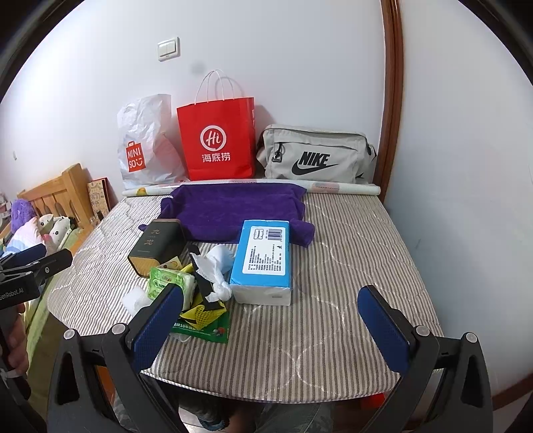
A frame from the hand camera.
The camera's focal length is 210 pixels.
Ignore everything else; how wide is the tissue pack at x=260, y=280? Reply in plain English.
The tissue pack at x=260, y=280 is roughly 8.7 cm across.
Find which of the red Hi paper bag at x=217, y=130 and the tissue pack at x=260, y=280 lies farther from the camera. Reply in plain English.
Comparing how far the red Hi paper bag at x=217, y=130 and the tissue pack at x=260, y=280 are from the camera, the farther is the red Hi paper bag.
